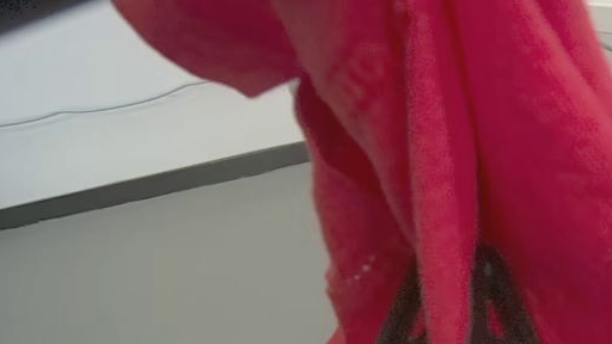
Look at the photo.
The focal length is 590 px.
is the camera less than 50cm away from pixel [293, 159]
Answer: No
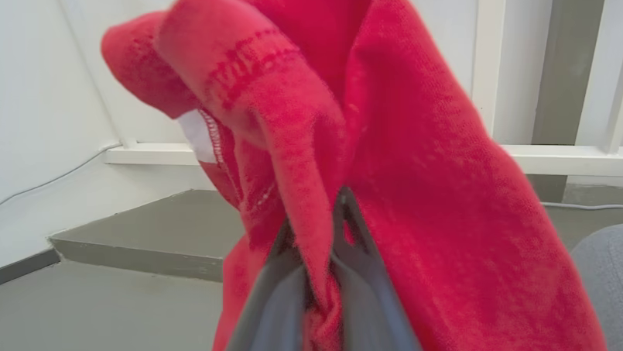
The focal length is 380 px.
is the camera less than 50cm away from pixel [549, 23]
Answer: No
